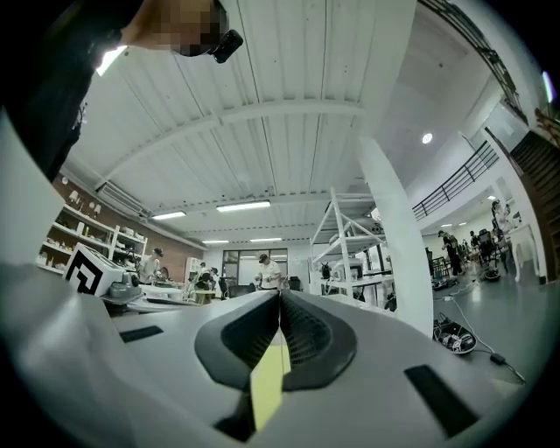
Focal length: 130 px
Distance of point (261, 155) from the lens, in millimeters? about 1905 millimeters
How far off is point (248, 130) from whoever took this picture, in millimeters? about 1510 millimeters
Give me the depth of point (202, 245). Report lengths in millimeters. about 5126 millimeters
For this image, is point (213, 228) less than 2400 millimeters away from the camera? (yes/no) no
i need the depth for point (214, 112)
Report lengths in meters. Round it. about 1.06 meters
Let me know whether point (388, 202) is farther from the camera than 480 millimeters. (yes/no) yes
